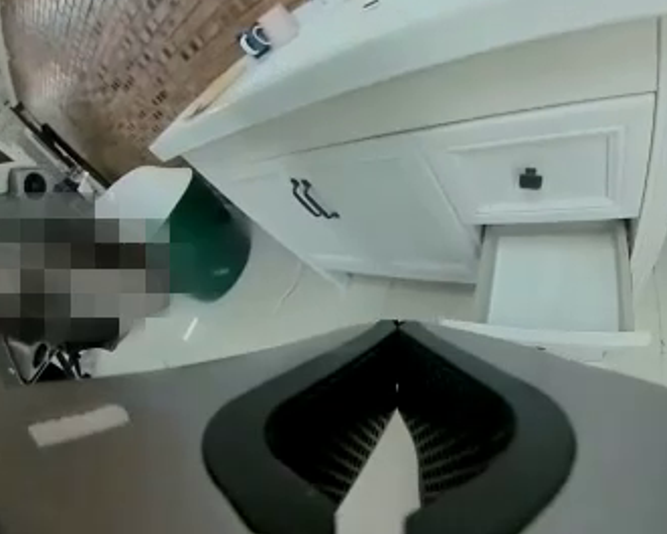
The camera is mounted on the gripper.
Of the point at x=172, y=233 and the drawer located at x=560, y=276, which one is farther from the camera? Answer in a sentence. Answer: Measured from the camera, the farther of the drawer located at x=560, y=276 and the point at x=172, y=233 is the point at x=172, y=233.
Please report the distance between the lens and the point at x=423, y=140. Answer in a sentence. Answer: The camera depth at the point at x=423, y=140 is 37.0 centimetres.
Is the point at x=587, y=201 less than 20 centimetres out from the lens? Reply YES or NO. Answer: NO
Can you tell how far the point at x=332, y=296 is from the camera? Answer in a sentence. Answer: The point at x=332, y=296 lies at roughly 121.6 centimetres from the camera.
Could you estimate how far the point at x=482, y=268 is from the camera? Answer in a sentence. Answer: From the viewpoint of this photo, the point at x=482, y=268 is 55.8 centimetres away.
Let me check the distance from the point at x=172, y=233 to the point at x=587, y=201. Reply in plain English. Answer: Straight-line distance, the point at x=172, y=233 to the point at x=587, y=201: 147.1 centimetres.
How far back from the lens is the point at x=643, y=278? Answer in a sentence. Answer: The distance between the lens and the point at x=643, y=278 is 42.7 centimetres.
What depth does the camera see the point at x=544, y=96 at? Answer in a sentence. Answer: The range from the camera to the point at x=544, y=96 is 22.9 centimetres.
